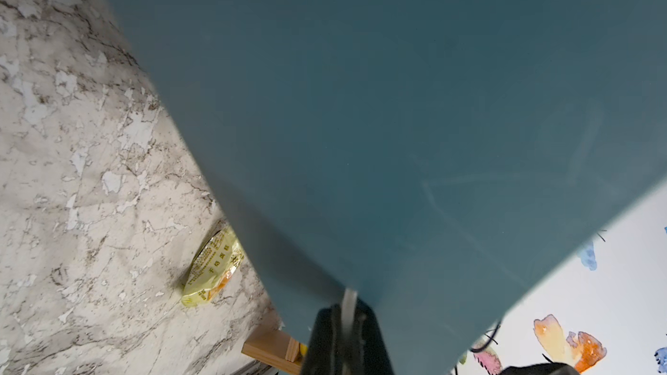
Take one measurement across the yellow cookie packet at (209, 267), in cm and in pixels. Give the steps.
True size: about 3.7 cm
Edge pixels: (195, 257), (228, 281)
Apparent size = sqrt((228 - 195)^2 + (281 - 257)^2) = 41 px
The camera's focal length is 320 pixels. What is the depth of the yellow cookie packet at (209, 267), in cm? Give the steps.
Depth = focal length * true size / apparent size = 320 * 3.7 / 41 = 28.9 cm
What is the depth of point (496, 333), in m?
0.582
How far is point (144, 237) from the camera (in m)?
0.242
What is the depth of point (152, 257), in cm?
25.4
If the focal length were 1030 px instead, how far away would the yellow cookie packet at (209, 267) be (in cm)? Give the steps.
Depth = focal length * true size / apparent size = 1030 * 3.7 / 41 = 93.0 cm
